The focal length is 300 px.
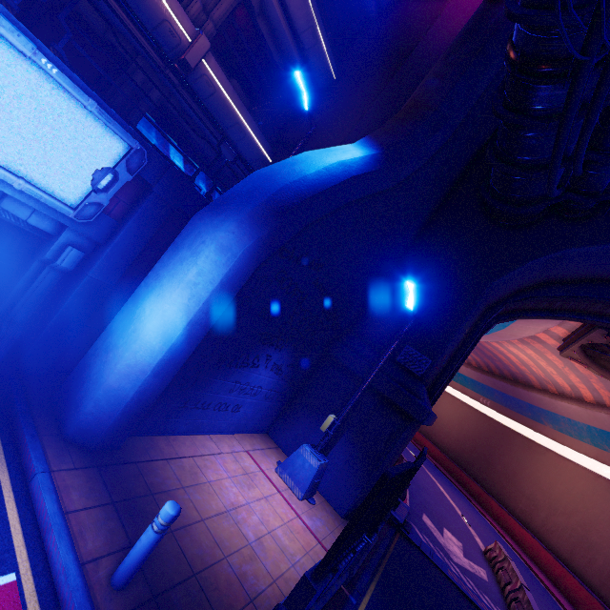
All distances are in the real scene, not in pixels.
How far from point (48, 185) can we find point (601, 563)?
30.4 m

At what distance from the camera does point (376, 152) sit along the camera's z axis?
6996 mm

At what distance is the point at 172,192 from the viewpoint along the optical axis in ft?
18.9

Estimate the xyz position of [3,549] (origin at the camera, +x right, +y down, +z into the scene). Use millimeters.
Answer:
(-3344, 2710, 3381)

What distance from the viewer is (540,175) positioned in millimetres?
7957

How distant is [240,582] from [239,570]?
0.64 ft

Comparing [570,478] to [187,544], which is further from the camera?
[570,478]

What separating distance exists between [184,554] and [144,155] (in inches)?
242

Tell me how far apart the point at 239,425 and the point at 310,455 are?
2.17 m

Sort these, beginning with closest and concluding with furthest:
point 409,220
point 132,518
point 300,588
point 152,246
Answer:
point 300,588 → point 132,518 → point 152,246 → point 409,220

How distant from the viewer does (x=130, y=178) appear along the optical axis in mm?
4926

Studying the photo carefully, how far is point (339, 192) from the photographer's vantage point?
6.25 meters

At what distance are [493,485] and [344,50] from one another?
35482 mm

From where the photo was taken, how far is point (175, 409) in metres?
6.50

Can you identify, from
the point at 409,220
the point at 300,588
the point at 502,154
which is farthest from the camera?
the point at 409,220

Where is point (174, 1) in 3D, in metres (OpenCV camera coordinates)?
(-3.64, -8.48, 8.52)

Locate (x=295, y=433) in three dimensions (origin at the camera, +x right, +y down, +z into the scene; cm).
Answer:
(-30, 419, 997)

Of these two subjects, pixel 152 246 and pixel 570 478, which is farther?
pixel 570 478

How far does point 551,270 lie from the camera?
10.2 meters

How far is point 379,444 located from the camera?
8859 millimetres

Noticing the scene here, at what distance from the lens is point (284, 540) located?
6203mm

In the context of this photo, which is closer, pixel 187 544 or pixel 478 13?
pixel 187 544

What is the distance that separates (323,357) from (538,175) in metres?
7.84
